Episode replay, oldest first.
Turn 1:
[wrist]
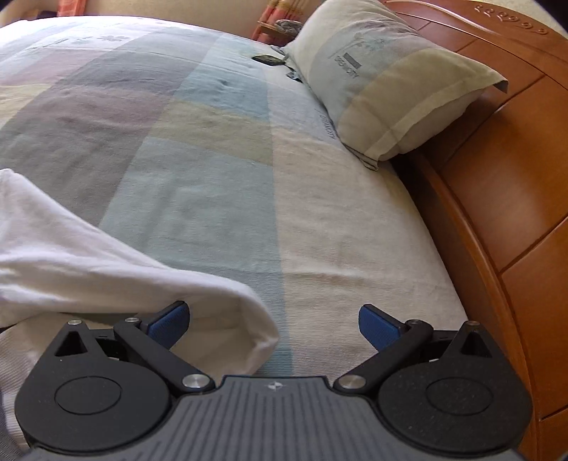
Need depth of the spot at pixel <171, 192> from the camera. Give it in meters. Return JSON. {"answer_m": 0.250}
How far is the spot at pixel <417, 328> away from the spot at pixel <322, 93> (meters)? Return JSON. {"answer_m": 0.621}
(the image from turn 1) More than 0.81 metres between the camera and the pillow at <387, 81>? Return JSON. {"answer": false}
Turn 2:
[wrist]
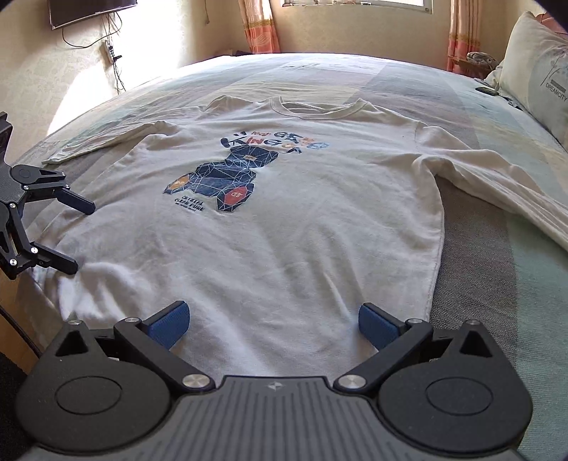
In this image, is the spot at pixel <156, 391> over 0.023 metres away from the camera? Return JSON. {"answer": true}
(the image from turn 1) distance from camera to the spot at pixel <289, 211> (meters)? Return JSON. {"answer_m": 0.301}
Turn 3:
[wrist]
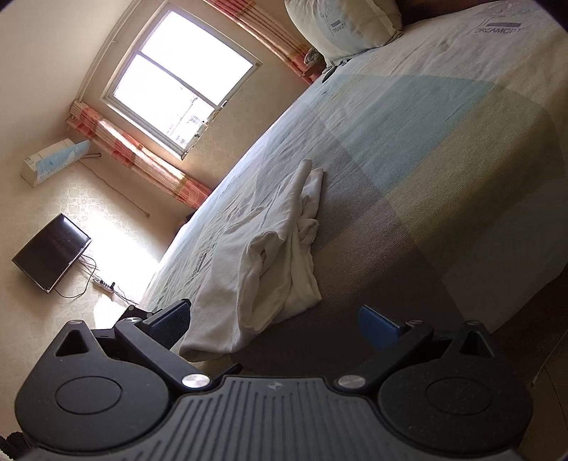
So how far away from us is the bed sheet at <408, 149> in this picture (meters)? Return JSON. {"answer_m": 0.214}
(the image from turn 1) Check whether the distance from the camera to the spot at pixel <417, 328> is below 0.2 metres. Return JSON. {"answer": true}
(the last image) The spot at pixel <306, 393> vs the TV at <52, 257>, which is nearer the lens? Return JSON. {"answer": "spot at pixel <306, 393>"}
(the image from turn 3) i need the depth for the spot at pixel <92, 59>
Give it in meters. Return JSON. {"answer_m": 1.880}
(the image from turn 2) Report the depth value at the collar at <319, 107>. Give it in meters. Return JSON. {"answer_m": 0.401}
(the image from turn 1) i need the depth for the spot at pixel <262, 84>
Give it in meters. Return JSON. {"answer_m": 0.544}
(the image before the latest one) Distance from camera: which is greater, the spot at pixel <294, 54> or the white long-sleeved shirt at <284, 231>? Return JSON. {"answer": "spot at pixel <294, 54>"}
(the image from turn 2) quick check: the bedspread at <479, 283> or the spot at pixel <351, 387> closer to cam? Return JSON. {"answer": "spot at pixel <351, 387>"}
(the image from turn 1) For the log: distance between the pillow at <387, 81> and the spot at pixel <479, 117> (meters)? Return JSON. {"answer_m": 0.213}
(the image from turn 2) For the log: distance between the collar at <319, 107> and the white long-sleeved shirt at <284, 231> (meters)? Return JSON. {"answer_m": 0.302}
